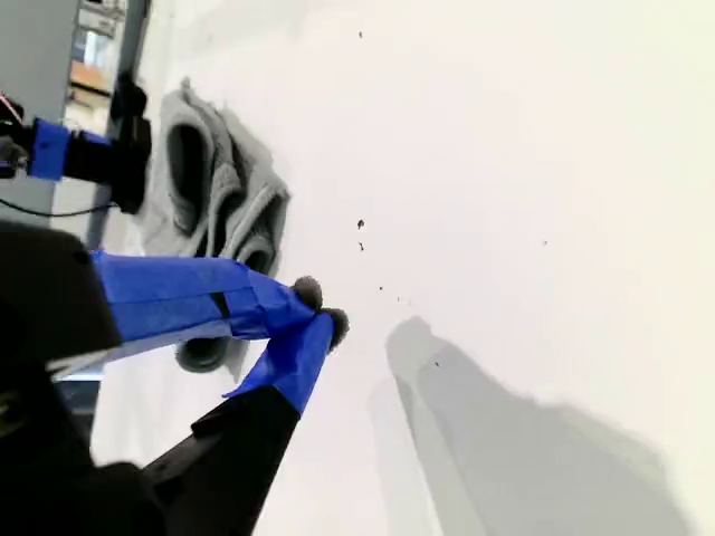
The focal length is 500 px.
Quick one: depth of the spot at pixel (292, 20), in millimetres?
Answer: It's 255 millimetres away.
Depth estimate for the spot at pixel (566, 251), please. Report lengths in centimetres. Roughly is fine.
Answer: 11 centimetres.
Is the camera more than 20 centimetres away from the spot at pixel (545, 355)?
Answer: Nope.
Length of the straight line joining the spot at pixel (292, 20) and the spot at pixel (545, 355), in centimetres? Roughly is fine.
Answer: Roughly 22 centimetres in a straight line.
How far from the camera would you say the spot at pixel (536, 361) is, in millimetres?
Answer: The camera is 110 millimetres from the spot at pixel (536, 361).
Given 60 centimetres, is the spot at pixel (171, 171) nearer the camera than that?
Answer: Yep.
